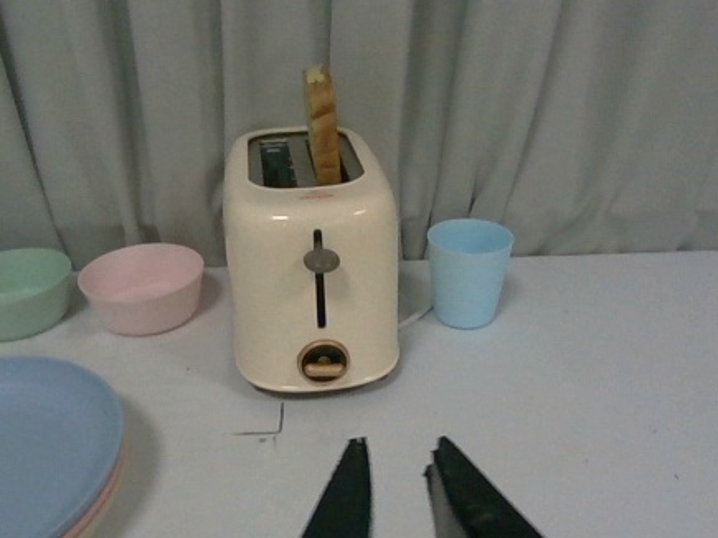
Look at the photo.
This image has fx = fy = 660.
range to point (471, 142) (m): 0.65
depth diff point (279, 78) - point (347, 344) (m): 0.12
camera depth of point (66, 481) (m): 0.42
